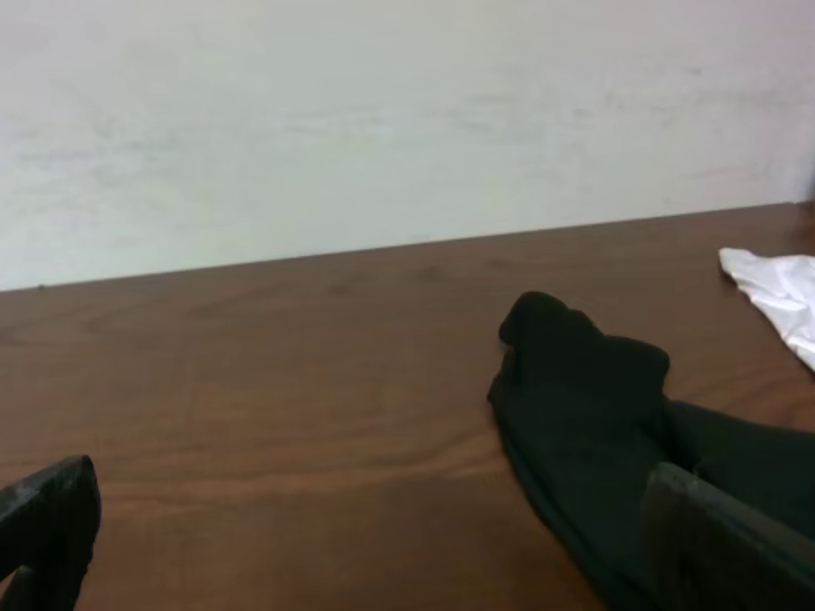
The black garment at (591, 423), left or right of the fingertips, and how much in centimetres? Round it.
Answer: Right: 12 centimetres.
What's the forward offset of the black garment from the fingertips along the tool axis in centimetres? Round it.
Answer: Around 18 centimetres.
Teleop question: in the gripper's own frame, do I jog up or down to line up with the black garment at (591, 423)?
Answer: Down.
